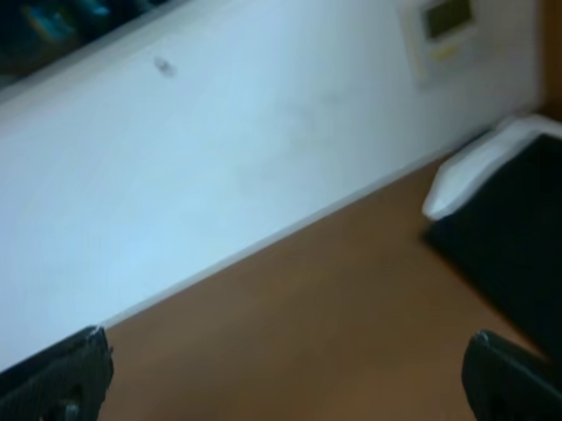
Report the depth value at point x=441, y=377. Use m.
0.379 metres
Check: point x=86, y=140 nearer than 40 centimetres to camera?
no
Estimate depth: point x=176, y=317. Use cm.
62.7 centimetres
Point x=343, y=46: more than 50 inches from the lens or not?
no
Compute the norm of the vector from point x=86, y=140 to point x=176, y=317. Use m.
0.307 metres
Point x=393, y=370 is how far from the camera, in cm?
40.4 centimetres
